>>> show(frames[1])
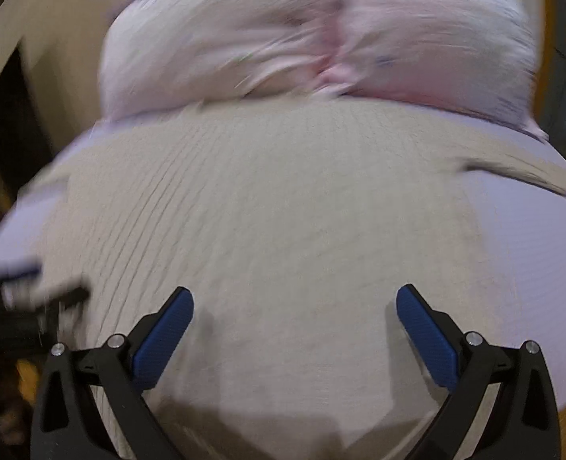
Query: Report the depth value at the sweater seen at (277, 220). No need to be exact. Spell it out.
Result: One hundred ninety millimetres.
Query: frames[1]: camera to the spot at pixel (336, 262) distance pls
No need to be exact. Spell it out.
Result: One hundred sixty-one millimetres.
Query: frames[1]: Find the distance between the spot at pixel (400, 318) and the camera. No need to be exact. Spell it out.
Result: One hundred fifteen millimetres.
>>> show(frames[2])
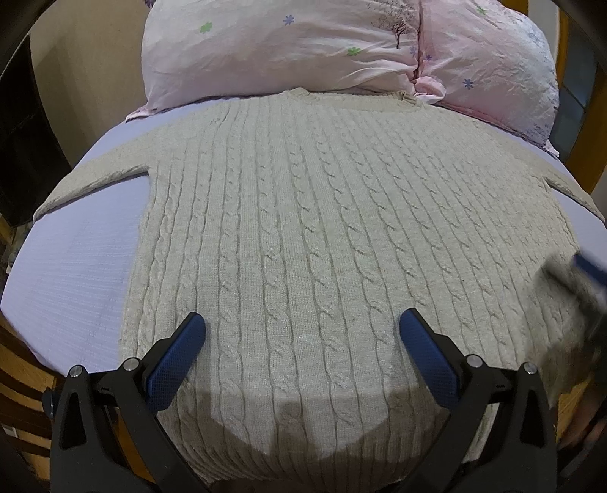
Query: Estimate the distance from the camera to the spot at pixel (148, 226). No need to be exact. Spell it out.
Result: One hundred forty-two millimetres.
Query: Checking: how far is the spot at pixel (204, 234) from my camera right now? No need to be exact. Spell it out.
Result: One hundred thirty-eight millimetres.
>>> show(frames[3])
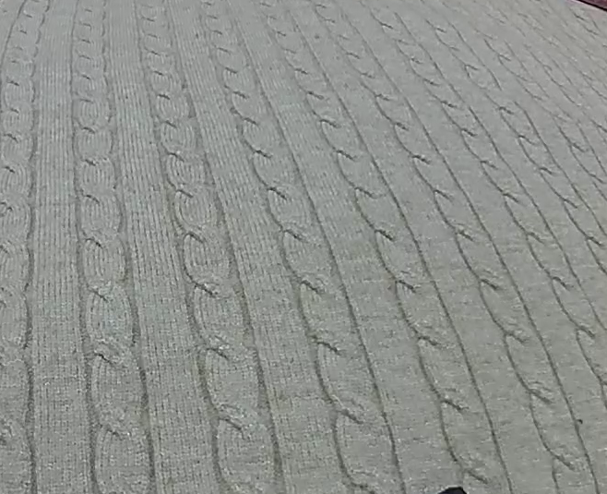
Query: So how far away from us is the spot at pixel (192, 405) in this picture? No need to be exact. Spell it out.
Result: One hundred thirteen millimetres.
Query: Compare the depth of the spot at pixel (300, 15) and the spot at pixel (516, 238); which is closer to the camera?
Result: The spot at pixel (516, 238).
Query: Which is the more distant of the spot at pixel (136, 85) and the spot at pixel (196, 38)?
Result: The spot at pixel (196, 38).
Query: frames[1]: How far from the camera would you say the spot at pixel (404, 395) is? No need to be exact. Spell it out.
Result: Ninety-nine millimetres.
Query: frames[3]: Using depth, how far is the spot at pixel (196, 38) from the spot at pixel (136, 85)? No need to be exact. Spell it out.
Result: Forty-three millimetres.
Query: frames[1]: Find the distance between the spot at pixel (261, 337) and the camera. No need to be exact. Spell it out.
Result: One hundred thirty-four millimetres.
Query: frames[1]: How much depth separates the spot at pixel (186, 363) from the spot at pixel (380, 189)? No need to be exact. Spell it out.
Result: Seventy-five millimetres.
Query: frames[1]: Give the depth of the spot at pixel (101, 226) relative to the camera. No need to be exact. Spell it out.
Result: Two hundred thirteen millimetres.
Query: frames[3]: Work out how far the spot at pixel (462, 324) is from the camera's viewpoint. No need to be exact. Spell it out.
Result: One hundred thirty-nine millimetres.
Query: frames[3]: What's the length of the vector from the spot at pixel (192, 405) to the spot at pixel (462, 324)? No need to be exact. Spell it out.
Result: Seventy millimetres.
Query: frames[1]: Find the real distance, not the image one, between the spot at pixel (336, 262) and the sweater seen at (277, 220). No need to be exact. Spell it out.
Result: Fifty-eight millimetres.
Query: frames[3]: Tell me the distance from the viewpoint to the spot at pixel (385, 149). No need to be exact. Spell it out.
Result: One hundred eighty-two millimetres.
